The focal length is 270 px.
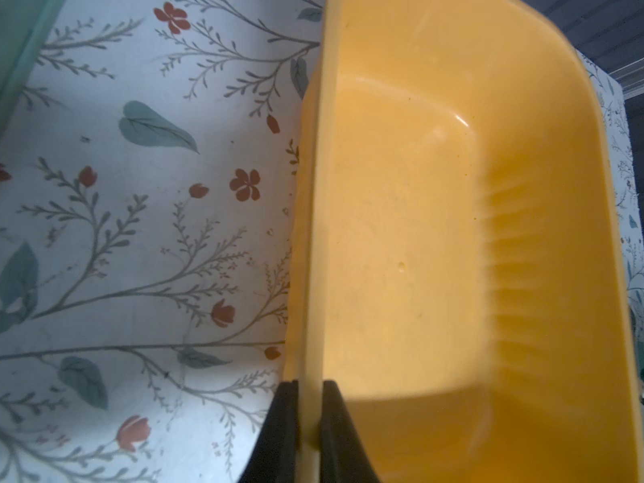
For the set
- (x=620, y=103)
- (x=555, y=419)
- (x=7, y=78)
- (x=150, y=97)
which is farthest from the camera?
(x=620, y=103)

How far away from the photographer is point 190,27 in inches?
5.08

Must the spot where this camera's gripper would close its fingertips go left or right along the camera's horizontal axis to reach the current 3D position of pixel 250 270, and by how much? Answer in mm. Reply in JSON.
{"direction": "left", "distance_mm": 29}

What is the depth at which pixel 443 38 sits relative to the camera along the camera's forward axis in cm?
15.7

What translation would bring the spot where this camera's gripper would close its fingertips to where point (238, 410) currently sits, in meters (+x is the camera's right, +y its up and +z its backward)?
(-0.032, -0.023, -0.028)

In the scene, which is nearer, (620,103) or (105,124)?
(105,124)

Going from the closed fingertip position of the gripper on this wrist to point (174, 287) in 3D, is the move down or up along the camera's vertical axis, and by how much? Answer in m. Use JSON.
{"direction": "up", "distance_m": 0.031}

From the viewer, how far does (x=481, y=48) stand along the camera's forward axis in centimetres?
16.2

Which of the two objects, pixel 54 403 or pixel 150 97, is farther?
pixel 150 97

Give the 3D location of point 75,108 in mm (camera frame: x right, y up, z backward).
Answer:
(-100, 51, -102)

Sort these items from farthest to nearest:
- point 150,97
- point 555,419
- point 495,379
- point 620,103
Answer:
point 620,103
point 495,379
point 555,419
point 150,97

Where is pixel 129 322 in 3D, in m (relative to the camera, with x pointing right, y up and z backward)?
(-0.079, -0.031, -0.105)

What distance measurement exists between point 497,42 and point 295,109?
0.386 feet

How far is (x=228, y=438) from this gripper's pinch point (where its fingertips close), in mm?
55

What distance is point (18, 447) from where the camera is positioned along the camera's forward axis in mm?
85

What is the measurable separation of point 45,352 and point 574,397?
0.243 metres

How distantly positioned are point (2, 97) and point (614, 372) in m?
0.281

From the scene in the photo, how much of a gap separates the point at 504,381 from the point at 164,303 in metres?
0.202

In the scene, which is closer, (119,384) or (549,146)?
(119,384)

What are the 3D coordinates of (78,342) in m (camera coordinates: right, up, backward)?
(-0.092, -0.036, -0.096)

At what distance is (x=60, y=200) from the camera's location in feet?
0.319

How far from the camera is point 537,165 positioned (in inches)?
7.05

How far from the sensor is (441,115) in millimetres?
196

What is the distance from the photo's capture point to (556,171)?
6.72 inches

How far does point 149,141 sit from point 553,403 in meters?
0.242

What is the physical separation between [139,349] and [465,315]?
0.601 ft

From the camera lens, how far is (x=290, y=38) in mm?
158
